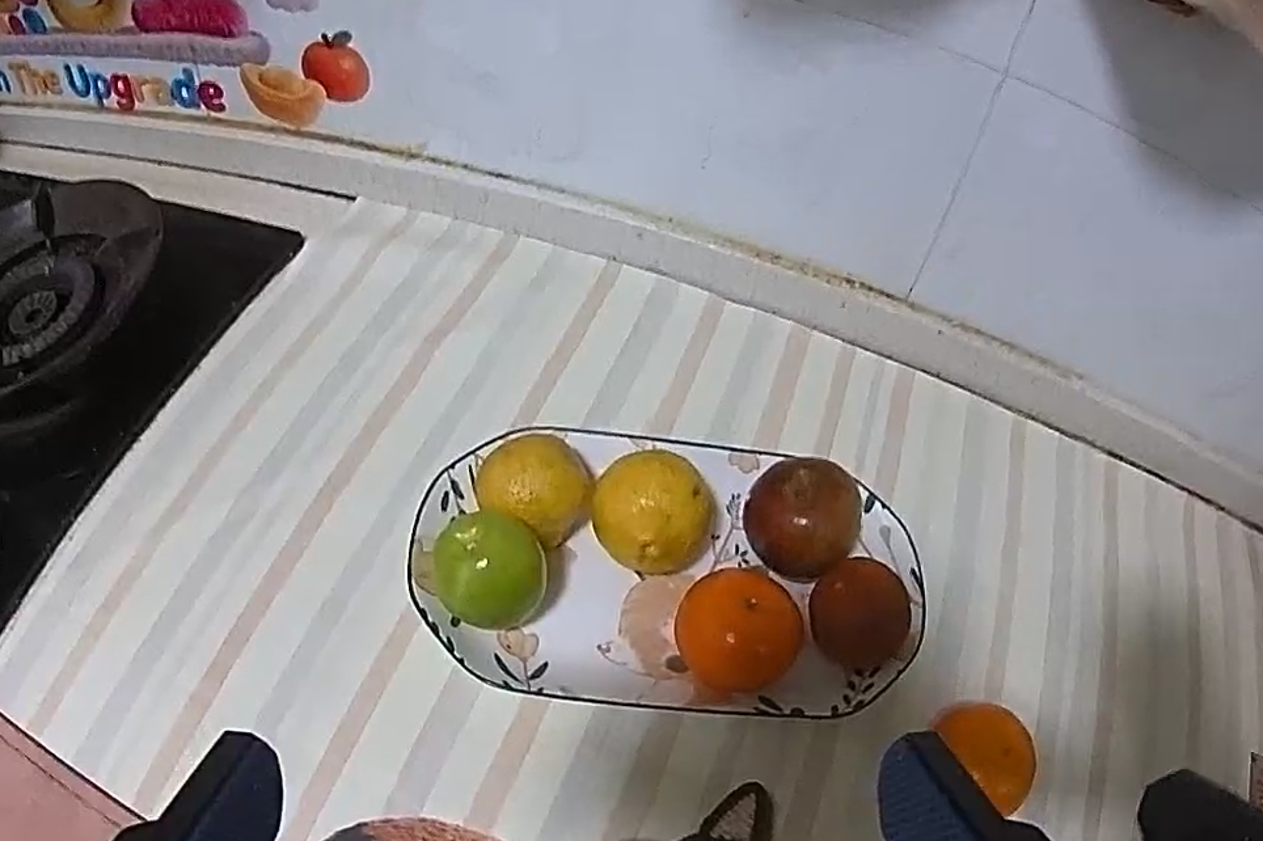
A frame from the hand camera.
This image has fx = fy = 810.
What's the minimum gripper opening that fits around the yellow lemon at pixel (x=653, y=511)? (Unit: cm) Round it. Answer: about 6cm
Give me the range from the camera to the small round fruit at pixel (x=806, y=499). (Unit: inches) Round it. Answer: about 16in
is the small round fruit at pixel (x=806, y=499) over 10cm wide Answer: no
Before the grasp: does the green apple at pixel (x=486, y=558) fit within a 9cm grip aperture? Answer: yes
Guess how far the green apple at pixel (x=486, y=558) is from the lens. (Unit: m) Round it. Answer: about 0.37m
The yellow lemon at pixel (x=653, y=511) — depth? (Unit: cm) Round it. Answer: about 39cm
